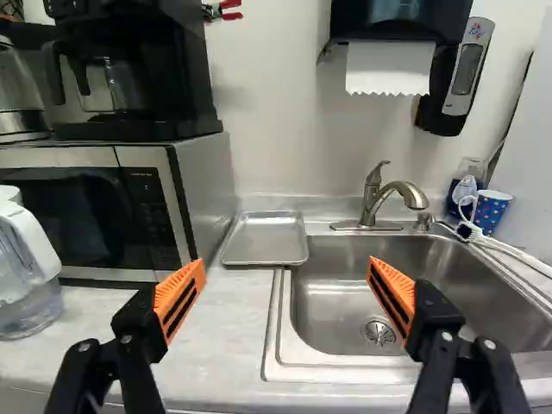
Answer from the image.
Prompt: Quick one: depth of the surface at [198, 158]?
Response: 44.5 cm.

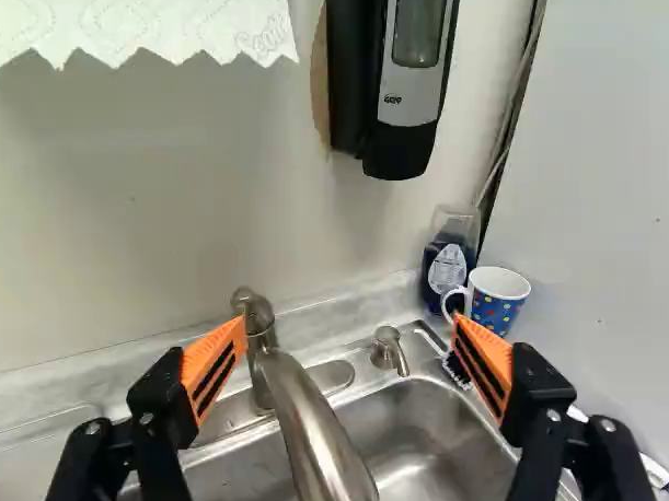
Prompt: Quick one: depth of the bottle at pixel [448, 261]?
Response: 44.7 cm.

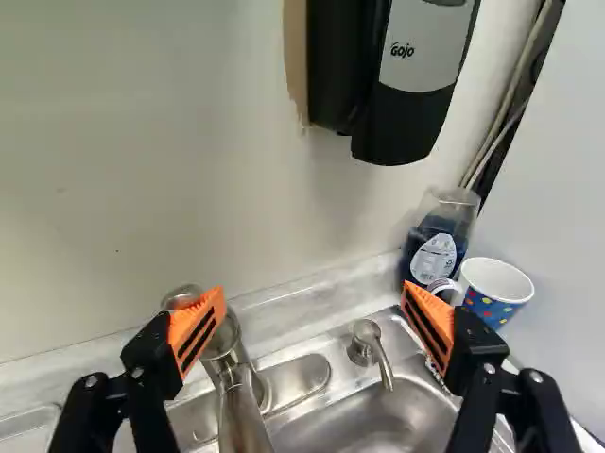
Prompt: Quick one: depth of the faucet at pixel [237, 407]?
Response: 16.4 cm.

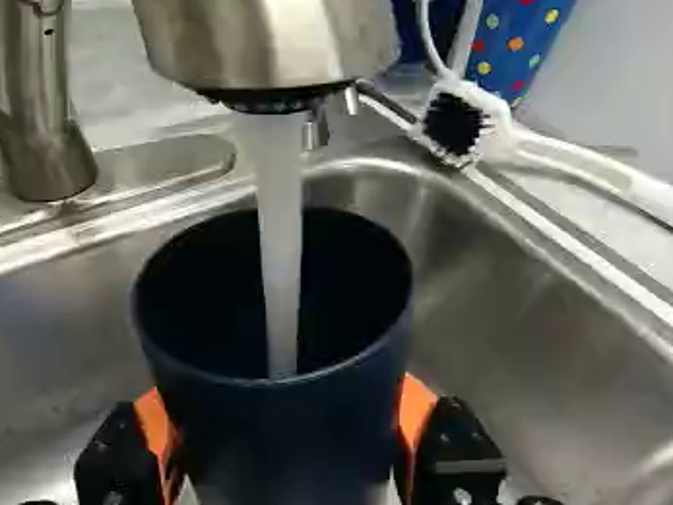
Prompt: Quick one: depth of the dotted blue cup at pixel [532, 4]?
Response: 37.5 cm.

